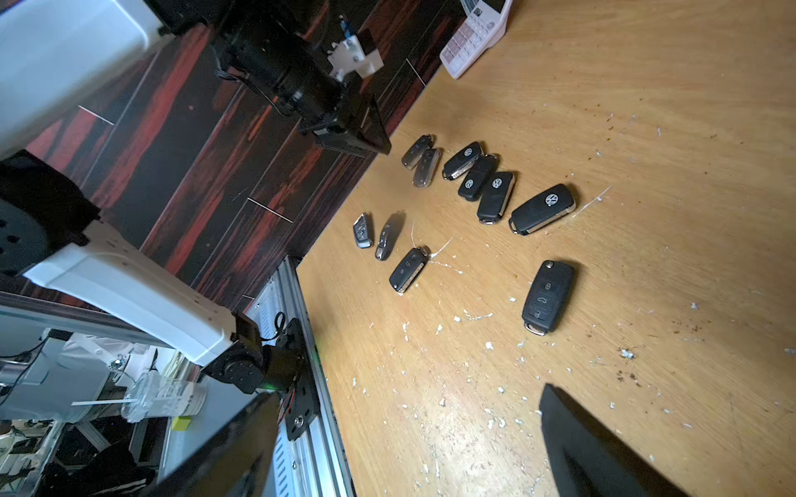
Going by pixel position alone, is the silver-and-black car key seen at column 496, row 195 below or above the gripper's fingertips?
The silver-and-black car key seen at column 496, row 195 appears above the gripper's fingertips in the frame.
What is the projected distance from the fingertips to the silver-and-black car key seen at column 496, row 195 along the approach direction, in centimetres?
28.2 cm forward.
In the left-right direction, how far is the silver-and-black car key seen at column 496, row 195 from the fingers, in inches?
About 4.5 in right, I think.
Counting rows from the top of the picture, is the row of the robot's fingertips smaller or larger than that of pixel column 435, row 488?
The row number is smaller for the robot's fingertips.
